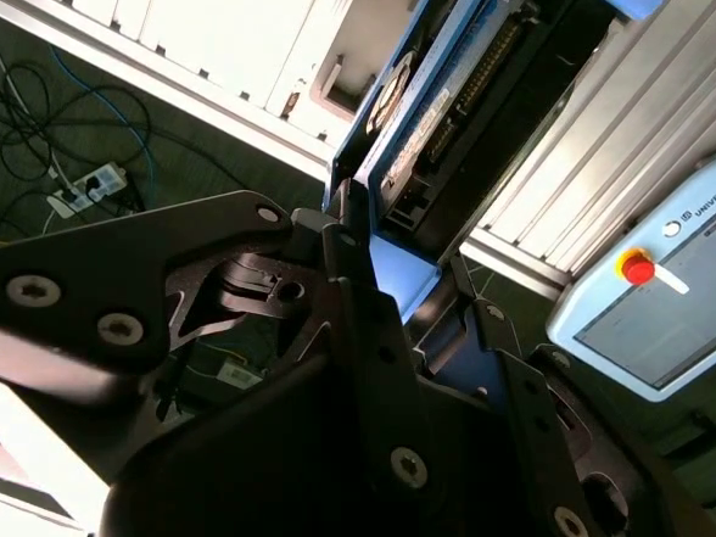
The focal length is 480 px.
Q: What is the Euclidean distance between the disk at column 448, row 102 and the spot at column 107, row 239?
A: Looks like 92 millimeters.
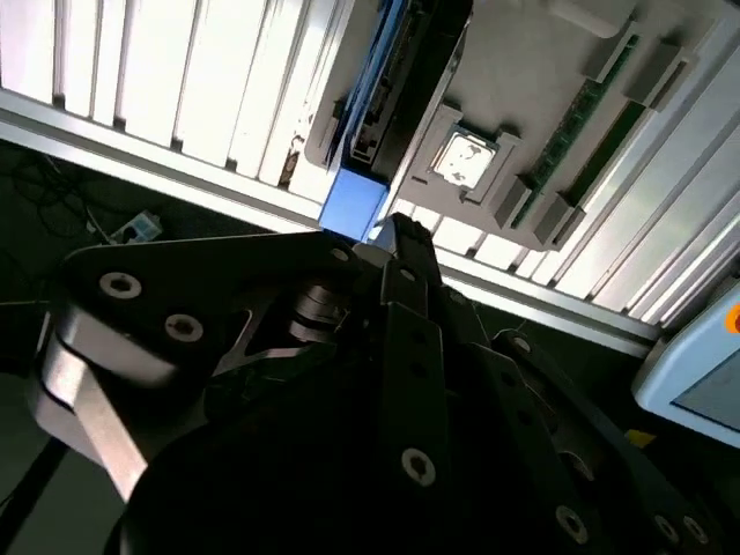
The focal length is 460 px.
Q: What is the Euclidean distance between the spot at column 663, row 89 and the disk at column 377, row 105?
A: Looks like 225 millimeters.
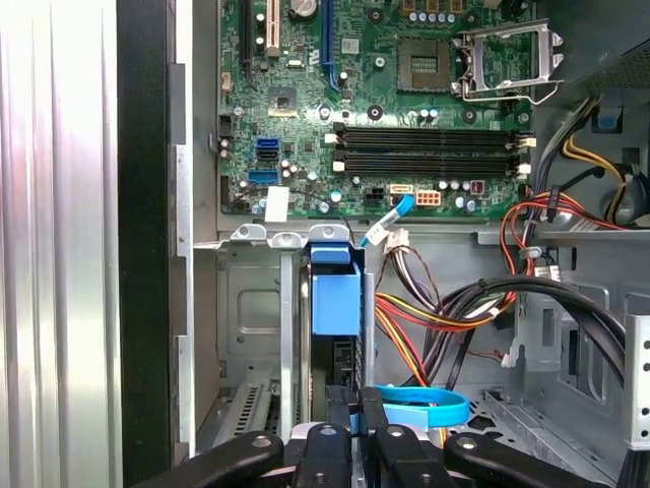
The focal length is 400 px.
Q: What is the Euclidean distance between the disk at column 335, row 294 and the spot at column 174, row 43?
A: Looks like 121 millimeters.
